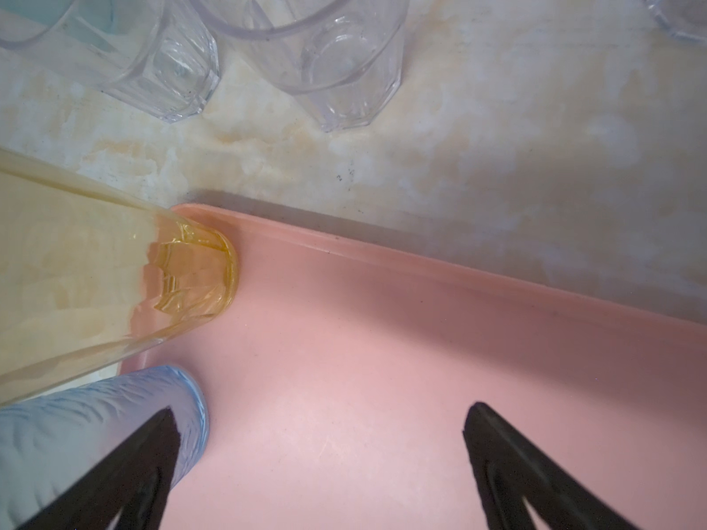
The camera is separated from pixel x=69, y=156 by 217mm.
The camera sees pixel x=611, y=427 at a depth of 146mm.
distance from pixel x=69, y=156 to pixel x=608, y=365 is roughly 374mm
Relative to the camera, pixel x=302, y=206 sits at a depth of 178mm.
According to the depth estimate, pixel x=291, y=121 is 180mm from the camera.
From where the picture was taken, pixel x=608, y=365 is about 146mm away.
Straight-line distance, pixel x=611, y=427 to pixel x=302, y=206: 178mm.
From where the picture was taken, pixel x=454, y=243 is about 162mm away.
